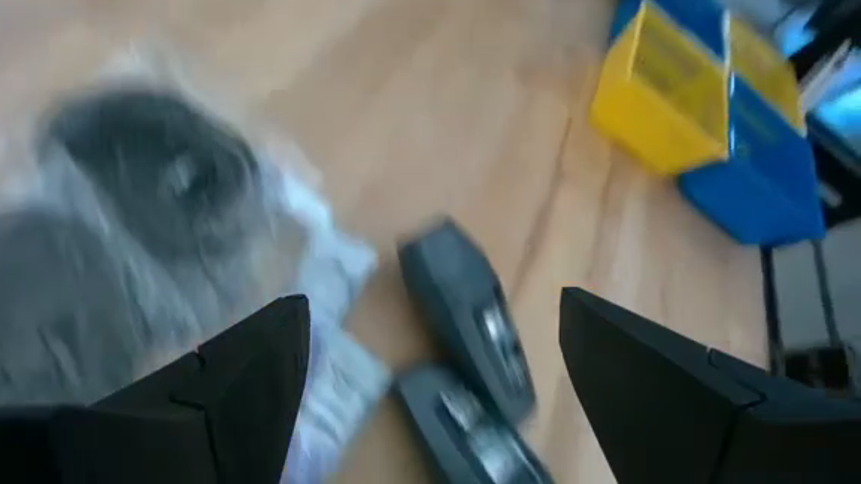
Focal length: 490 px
### from the fingertips, is the yellow basket @ [660, 103] under 80 cm away
yes

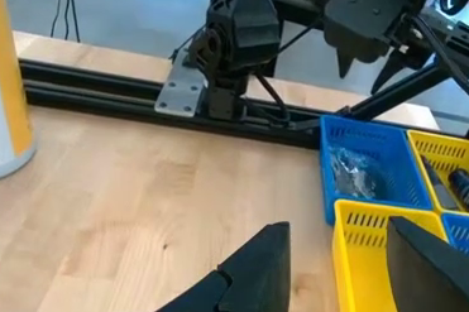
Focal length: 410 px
### from the fingertips, is the yellow basket @ [374, 306] under 60 cm away
yes

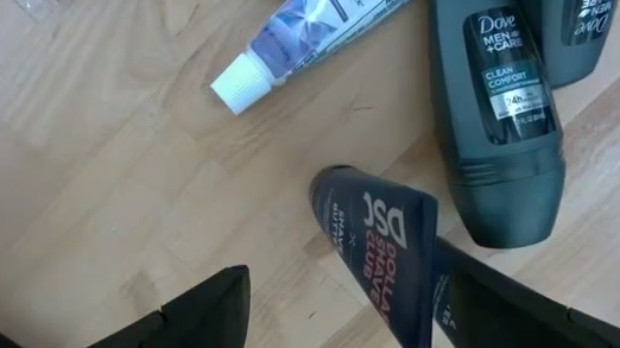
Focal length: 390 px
### from the fingertips, is the cap @ [241, 84] under 16 cm away
yes

